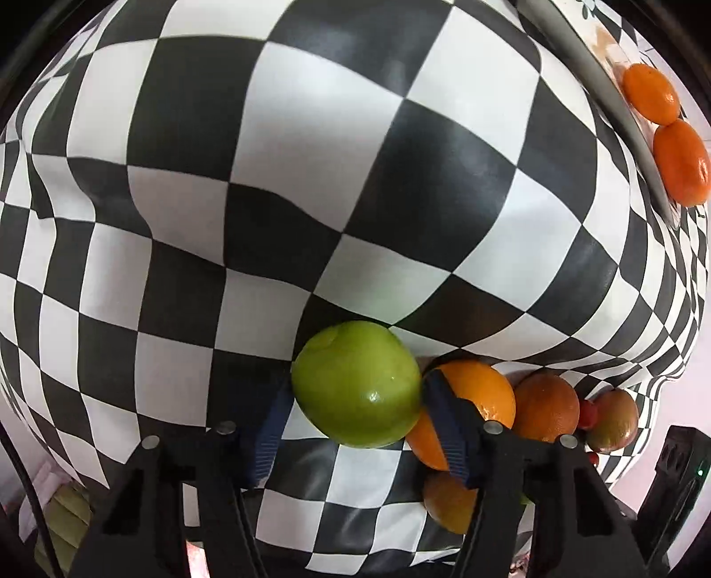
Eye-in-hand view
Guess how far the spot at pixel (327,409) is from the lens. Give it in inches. 4 inches
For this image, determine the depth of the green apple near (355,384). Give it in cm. 9 centimetres
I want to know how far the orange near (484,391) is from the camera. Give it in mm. 104 millimetres
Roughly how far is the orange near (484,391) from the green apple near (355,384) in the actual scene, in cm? 6 centimetres
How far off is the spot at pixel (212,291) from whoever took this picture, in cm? 9 centimetres
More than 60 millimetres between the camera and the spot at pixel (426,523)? Yes
